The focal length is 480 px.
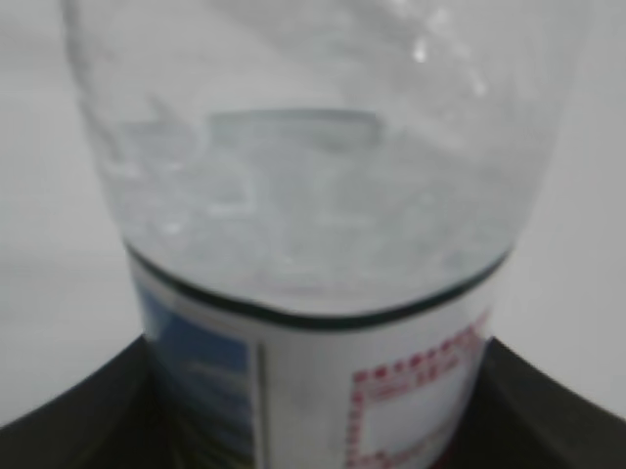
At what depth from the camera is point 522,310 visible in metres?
0.39

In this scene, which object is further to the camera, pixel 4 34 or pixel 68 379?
pixel 4 34

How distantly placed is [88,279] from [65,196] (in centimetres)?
8.6

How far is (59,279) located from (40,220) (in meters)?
0.06

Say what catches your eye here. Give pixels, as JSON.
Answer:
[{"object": "water", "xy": [313, 205]}]

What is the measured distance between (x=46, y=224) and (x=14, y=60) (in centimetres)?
20.7

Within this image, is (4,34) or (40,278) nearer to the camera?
(40,278)

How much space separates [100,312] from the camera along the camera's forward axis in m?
0.35

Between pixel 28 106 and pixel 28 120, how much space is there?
0.070 feet

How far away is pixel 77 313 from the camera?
33.9 centimetres

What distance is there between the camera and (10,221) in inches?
14.14

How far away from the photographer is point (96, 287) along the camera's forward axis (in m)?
0.36

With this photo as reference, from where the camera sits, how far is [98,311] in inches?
13.76

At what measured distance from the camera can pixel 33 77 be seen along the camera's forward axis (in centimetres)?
46.6

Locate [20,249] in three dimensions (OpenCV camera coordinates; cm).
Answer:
(-21.1, 2.3, 34.6)

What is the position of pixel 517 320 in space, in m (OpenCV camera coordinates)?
(0.164, 0.085, 0.392)

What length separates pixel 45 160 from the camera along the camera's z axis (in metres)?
0.42

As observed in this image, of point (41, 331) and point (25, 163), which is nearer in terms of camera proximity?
point (41, 331)
